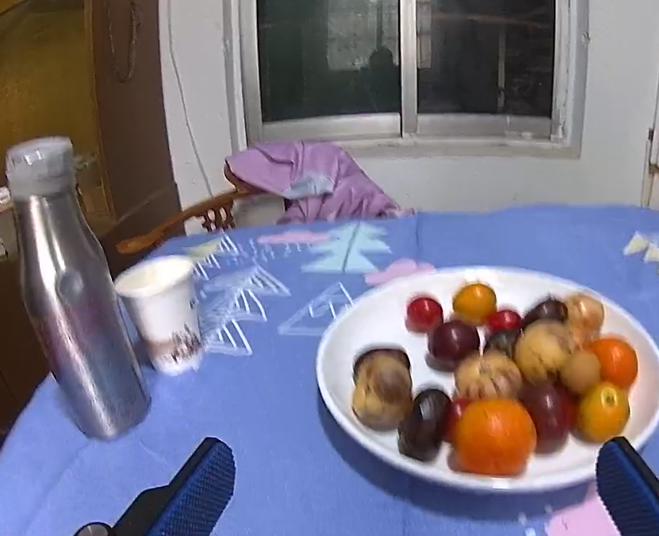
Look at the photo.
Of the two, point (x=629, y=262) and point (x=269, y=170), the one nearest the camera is point (x=629, y=262).
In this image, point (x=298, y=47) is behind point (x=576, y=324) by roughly 1127 millimetres.
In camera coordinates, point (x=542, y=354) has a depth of 258 millimetres.
